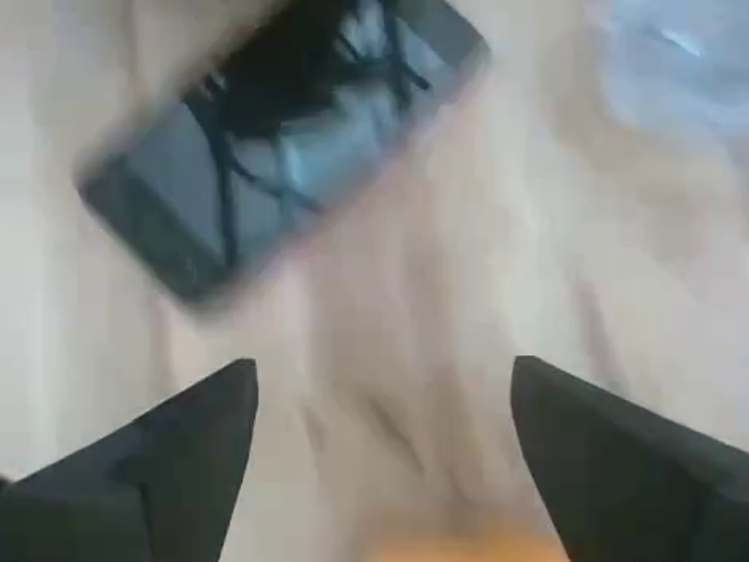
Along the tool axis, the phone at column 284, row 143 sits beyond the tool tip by 10.2 cm.
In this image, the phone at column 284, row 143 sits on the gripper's left.
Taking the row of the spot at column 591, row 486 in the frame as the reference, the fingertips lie above it.
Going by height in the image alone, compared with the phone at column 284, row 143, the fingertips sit lower.
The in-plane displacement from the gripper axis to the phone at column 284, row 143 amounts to 3.0 cm left and 3.9 cm up.
